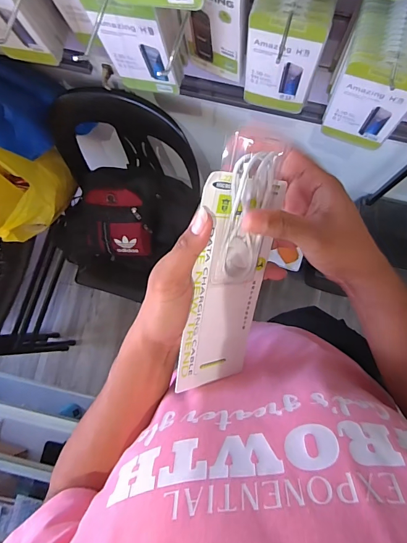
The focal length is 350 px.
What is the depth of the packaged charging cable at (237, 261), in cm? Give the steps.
Opposite edges: (253, 136), (190, 390)
True size: about 23.7 cm
Size in pixels = sqrt((253 - 190)^2 + (390 - 136)^2) = 262 px
Distance = focal length * true size / size in pixels = 350 * 23.7 / 262 = 31.7 cm
